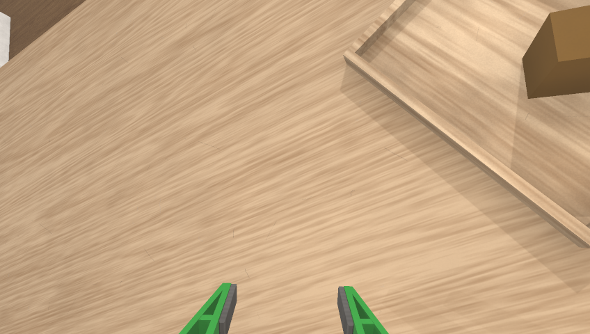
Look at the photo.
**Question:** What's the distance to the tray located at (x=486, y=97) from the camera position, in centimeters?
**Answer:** 17.2cm

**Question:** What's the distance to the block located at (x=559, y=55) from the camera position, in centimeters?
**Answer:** 13.0cm

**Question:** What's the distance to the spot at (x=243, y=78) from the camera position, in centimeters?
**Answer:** 24.8cm

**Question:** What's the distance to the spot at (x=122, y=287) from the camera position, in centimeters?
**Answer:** 24.8cm

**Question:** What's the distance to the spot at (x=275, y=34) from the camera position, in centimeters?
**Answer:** 24.6cm

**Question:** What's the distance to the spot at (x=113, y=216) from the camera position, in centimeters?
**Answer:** 27.1cm

